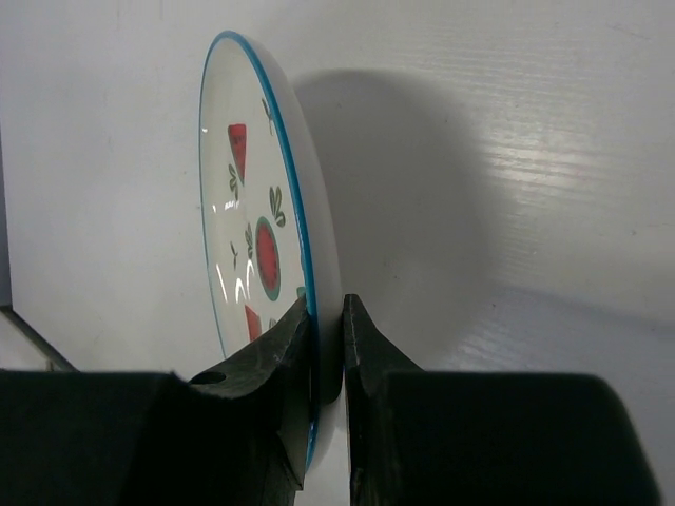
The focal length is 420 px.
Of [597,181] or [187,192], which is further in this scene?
[187,192]

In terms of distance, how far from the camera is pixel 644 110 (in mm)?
143

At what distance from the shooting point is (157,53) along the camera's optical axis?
12.31 inches

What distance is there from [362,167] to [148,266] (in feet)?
0.778

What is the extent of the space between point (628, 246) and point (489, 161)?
0.061m

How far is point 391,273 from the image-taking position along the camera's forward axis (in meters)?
0.208

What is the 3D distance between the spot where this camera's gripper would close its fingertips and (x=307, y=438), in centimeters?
4.7

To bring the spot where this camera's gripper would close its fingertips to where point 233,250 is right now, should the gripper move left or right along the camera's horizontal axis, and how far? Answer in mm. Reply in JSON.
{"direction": "left", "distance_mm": 64}

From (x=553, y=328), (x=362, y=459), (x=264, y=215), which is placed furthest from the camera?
(x=264, y=215)

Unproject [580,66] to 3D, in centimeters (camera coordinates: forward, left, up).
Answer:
(15.3, -8.7, 6.8)

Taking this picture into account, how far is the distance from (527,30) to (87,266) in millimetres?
451

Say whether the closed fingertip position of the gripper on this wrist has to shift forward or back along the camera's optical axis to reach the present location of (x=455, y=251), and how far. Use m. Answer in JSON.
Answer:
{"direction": "forward", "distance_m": 0.037}

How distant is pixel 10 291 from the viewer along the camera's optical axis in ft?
1.936

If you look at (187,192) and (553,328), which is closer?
(553,328)

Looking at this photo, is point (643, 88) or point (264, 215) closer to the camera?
point (643, 88)

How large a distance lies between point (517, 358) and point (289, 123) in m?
0.135

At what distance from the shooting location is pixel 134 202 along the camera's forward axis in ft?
1.175

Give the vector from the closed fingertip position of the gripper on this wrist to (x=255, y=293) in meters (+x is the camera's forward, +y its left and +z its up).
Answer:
(0.092, 0.047, -0.006)

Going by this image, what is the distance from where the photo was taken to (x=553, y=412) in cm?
3.2

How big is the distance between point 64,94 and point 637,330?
0.512 meters

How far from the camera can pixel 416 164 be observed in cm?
19.5

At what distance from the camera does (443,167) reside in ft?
0.613

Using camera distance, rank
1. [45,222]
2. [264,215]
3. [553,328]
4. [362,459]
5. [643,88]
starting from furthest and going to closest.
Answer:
[45,222] > [264,215] > [553,328] > [643,88] > [362,459]

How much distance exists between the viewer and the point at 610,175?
151mm

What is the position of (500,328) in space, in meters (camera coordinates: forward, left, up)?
(0.180, -0.067, -0.034)

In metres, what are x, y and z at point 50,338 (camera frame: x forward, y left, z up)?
(0.522, 0.378, -0.113)

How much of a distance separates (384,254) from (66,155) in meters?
0.398
